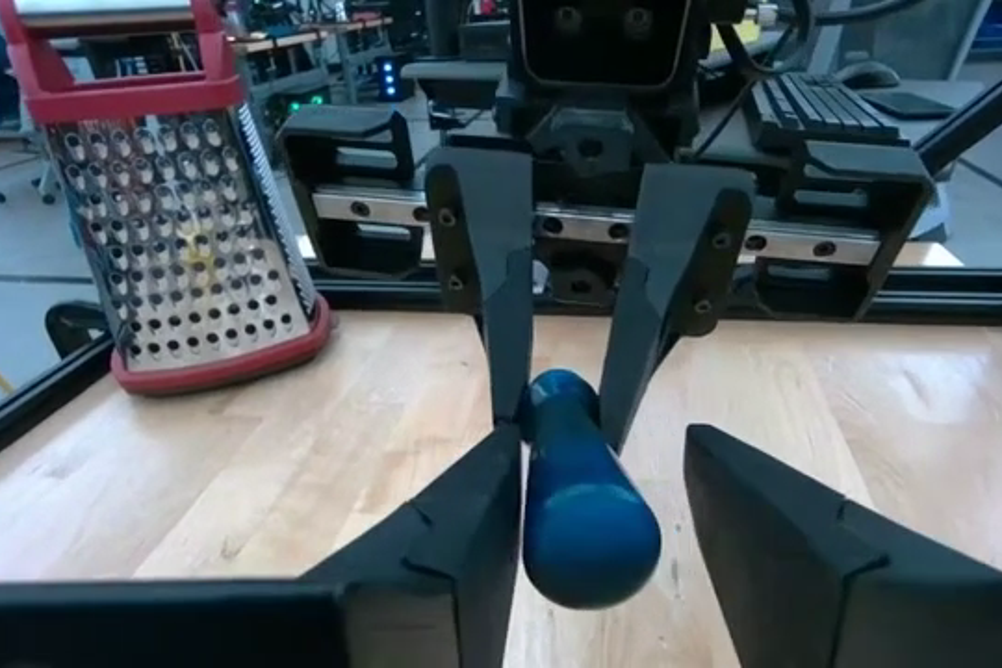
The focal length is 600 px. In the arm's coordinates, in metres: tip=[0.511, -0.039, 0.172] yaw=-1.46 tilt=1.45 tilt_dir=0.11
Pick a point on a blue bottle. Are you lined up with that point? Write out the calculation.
Blue bottle: at (585, 513)
Where the gripper would land if lowered straight down: (600, 445)
Error right in the image: about -0.004 m
Error up in the image: about -0.028 m
Image right, in the arm's axes = (cos(yaw), sin(yaw)) = (cos(-1.46), sin(-1.46)) = (0.111, -0.994)
Image up, in the arm's axes = (-sin(yaw), cos(yaw)) = (0.994, 0.111)
Move = error right * image right + error up * image up = -0.004 * (0.111, -0.994) + (-0.028) * (0.994, 0.111) = (-0.028, 0.001) m
Target = tip + move = (0.511, -0.039) + (-0.028, 0.001) = (0.483, -0.038) m
Length of the move = sqrt((-0.028)^2 + 0.001^2) = 0.028 m
Lined up (within 0.02 m)? 0.028 >= 0.02, so no
